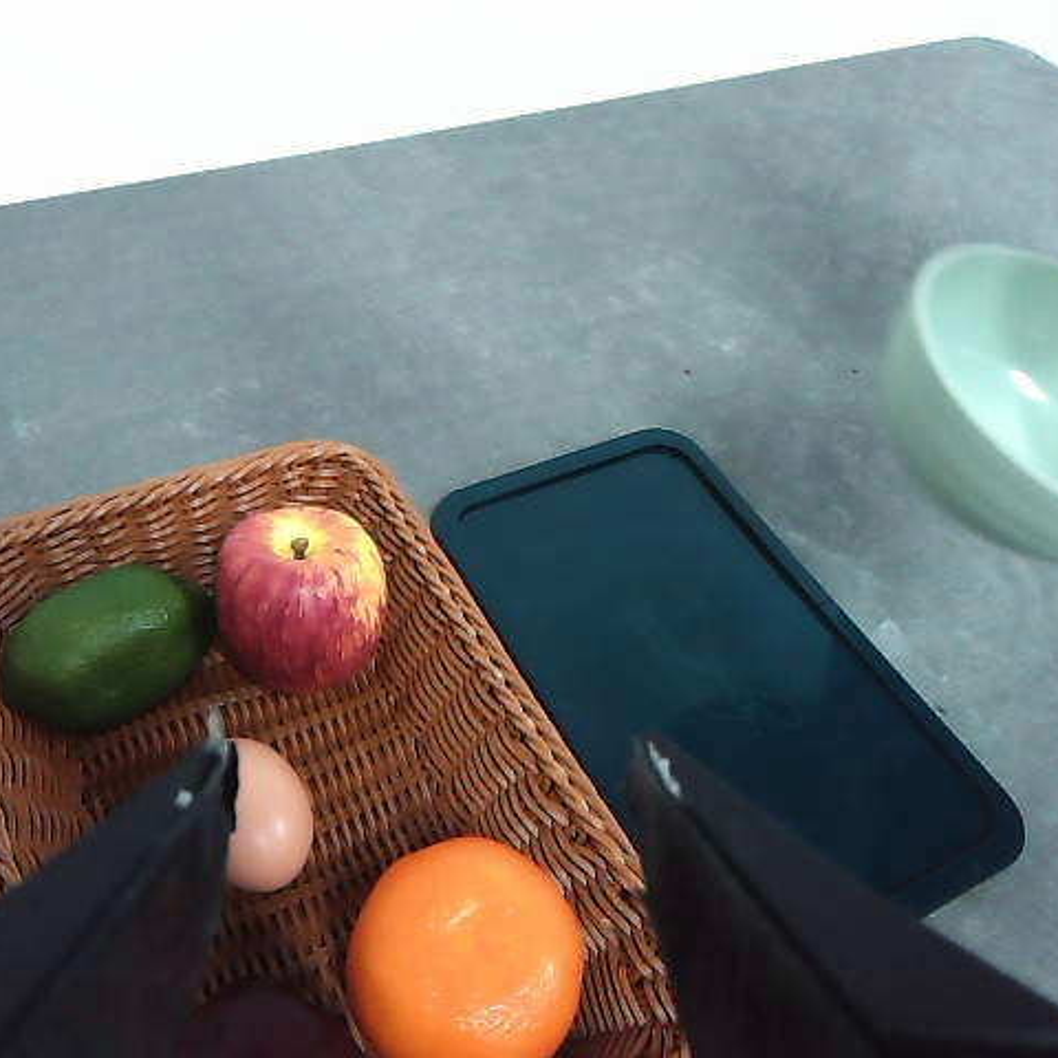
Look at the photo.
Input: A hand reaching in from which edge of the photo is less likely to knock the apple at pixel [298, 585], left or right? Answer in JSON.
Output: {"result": "right"}
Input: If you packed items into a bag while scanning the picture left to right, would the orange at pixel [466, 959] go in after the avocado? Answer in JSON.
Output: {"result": "yes"}
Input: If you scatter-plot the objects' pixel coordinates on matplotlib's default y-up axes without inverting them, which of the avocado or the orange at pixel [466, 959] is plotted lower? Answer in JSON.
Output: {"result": "the avocado"}
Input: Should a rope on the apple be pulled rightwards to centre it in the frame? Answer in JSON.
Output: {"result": "yes"}
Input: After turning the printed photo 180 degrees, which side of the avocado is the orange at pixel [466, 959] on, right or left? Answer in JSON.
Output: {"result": "left"}
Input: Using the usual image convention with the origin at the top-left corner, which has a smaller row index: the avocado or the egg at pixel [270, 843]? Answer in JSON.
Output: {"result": "the avocado"}
